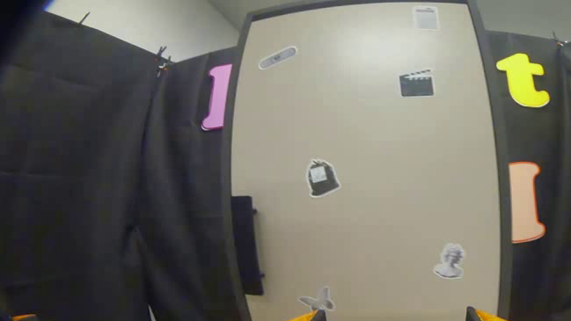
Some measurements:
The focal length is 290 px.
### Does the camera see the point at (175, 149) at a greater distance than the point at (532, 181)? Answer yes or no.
yes

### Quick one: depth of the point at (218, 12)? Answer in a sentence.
Its depth is about 2.759 m.

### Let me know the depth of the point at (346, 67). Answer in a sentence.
That's 0.329 m.

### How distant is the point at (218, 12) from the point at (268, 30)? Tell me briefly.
Close to 3.040 m.

